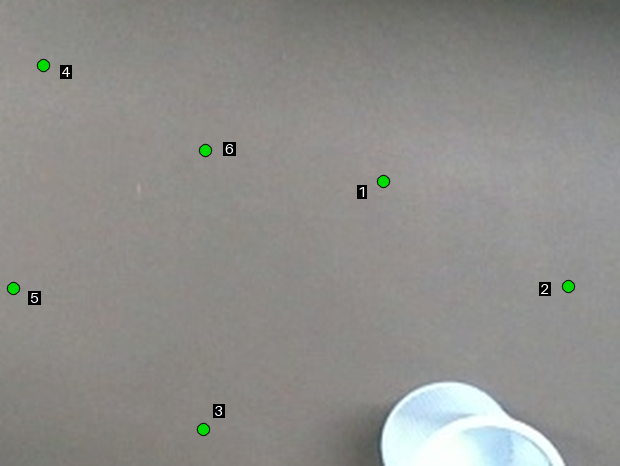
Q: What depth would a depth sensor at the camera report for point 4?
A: approximately 563 mm
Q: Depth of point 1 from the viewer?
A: approximately 580 mm
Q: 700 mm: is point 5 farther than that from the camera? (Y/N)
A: N
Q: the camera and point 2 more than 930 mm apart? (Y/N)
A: N
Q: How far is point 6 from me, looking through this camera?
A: approximately 572 mm
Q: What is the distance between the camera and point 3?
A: approximately 580 mm
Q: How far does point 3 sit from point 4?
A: approximately 250 mm
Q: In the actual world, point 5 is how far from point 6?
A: approximately 151 mm
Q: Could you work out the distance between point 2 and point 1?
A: approximately 132 mm
